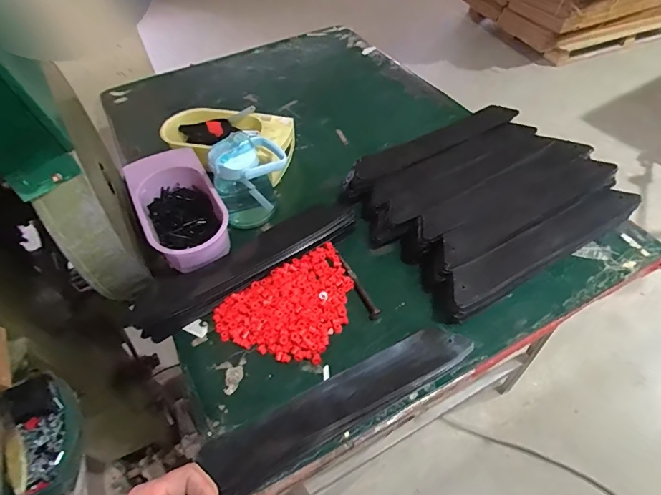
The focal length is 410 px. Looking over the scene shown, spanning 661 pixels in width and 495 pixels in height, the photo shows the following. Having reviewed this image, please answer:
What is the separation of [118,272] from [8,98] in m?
0.329

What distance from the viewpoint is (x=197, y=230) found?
78.8 cm

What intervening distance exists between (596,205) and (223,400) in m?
0.713

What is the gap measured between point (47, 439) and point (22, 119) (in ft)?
1.438

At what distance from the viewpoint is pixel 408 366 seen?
56.1cm

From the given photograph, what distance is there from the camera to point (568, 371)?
1.383 metres

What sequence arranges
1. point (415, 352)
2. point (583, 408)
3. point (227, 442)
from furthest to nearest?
point (583, 408)
point (415, 352)
point (227, 442)

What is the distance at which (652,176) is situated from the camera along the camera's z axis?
1988 mm

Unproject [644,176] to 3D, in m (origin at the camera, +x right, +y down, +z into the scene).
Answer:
(1.530, -0.348, 2.002)

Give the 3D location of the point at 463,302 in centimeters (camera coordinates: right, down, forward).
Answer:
(20.7, 8.6, 63.7)

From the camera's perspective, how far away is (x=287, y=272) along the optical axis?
0.725 meters

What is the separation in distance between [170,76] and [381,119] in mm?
636

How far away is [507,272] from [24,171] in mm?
699

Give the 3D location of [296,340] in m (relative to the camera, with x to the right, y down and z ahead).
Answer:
(-0.055, 0.148, 0.649)

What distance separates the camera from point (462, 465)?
123.8 cm

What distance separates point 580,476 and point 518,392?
0.892ft

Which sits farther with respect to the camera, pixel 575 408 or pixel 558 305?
pixel 575 408

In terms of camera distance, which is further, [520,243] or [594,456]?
[594,456]

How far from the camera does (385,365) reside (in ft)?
1.852

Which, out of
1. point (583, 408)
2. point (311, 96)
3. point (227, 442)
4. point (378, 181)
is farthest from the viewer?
point (583, 408)

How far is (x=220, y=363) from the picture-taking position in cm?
64.2

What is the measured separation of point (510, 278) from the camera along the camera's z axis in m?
0.648

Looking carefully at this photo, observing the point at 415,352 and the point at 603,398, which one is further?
the point at 603,398
